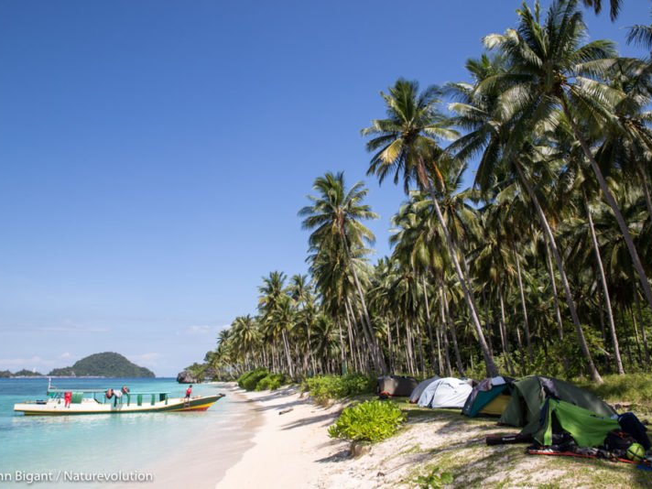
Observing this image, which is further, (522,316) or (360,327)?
(360,327)

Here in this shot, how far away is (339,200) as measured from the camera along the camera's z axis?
2852cm

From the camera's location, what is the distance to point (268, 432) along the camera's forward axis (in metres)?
21.0

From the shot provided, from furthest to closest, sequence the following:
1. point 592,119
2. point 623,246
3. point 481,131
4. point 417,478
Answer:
point 623,246
point 481,131
point 592,119
point 417,478

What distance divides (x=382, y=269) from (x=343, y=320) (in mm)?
10211

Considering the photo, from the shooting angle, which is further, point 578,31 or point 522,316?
point 522,316

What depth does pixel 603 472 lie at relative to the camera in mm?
6488

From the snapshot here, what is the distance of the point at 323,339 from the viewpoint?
5403cm

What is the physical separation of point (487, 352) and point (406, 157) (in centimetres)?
1074

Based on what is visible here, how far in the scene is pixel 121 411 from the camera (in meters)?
32.4

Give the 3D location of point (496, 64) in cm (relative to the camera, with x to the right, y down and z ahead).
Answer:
(785, -826, 1866)

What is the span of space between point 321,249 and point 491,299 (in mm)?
21128

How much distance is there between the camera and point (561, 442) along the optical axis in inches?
306

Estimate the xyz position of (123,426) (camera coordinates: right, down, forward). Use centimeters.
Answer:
(-1318, 1182, 2638)

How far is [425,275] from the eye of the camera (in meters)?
34.2

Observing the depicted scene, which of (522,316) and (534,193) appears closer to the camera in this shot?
(534,193)

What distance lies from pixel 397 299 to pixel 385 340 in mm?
25213

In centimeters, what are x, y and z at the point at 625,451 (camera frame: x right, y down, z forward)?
(521, 360, 706)

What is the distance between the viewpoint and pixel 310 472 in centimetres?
1140

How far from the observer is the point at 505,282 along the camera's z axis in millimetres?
33935

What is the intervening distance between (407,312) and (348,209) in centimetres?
1385

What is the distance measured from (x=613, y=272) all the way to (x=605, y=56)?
604 inches

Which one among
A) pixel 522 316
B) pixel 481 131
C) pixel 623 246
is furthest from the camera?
pixel 522 316
